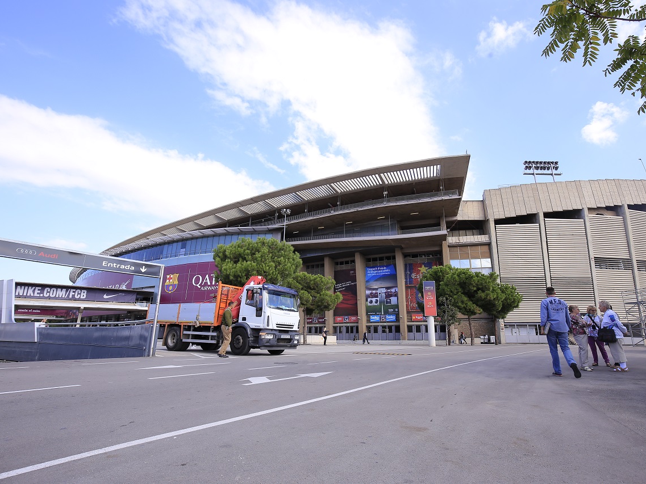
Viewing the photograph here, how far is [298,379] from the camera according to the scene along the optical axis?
7.50 m

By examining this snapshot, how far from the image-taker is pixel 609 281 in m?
48.3

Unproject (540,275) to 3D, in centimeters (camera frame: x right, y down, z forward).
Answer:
(2990, 460, 4874)

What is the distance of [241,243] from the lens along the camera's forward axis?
101 feet

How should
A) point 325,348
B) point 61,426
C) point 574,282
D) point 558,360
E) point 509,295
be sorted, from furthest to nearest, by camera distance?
point 574,282 → point 509,295 → point 325,348 → point 558,360 → point 61,426

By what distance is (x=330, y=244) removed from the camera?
50837 millimetres

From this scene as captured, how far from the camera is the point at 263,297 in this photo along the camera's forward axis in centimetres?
1503

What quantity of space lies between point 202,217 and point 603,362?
58074mm

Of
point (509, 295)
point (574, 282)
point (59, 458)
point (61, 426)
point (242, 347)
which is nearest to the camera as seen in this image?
point (59, 458)

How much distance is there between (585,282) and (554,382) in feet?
170

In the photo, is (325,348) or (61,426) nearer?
(61,426)

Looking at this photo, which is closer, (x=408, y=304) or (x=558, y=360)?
(x=558, y=360)

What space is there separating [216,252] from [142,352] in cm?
1764

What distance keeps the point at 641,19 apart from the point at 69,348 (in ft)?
62.5

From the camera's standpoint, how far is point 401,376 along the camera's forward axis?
8.02 meters

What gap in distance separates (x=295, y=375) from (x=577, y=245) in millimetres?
55266

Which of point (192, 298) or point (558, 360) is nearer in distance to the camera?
point (558, 360)

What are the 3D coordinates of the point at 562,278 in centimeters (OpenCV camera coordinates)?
(3296, 506, 4854)

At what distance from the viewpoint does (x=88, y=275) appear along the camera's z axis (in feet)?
255

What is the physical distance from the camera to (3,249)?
50.2 feet

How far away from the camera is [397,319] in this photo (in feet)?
158

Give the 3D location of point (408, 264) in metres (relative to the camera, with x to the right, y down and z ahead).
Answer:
(12.48, 3.29, 52.01)

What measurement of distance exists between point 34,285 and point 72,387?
4396cm
